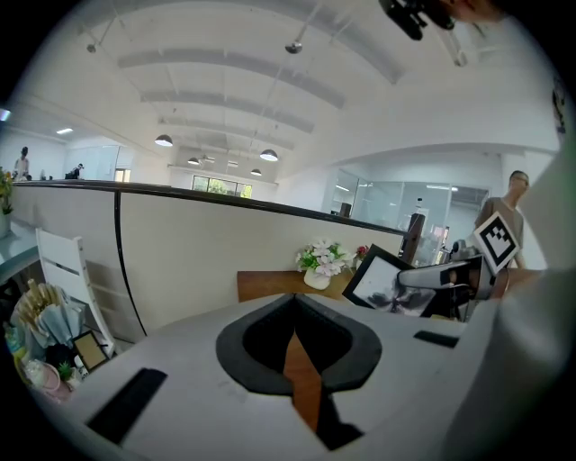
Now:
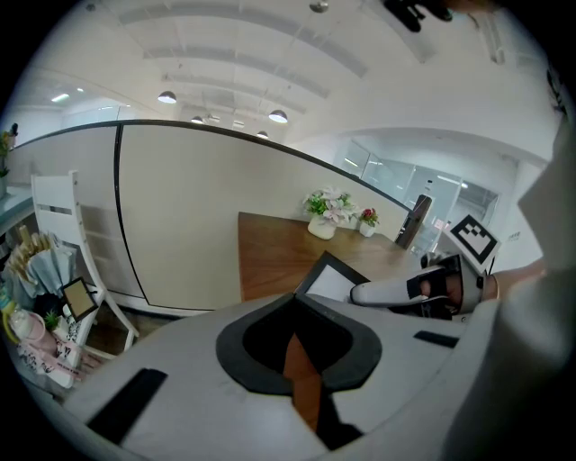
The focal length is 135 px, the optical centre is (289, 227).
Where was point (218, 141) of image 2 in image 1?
[211, 209]
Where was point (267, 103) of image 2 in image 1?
[258, 143]
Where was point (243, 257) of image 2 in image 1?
hidden
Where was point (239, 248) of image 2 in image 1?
hidden
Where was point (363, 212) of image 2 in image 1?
[356, 253]
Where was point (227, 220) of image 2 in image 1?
[226, 278]
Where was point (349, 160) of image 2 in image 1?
[340, 186]
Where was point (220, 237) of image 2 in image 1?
[222, 293]
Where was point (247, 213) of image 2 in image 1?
[245, 272]
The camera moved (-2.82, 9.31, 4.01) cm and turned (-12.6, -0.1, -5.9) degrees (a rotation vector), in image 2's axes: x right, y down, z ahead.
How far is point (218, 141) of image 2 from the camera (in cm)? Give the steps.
Same point in image 1: (211, 209)
Lens distortion: too large to triangulate
Depth by eye: about 35.9 cm
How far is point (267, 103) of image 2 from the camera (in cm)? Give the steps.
Same point in image 1: (258, 143)
Lens distortion: too large to triangulate
Depth by eye: about 342.4 cm
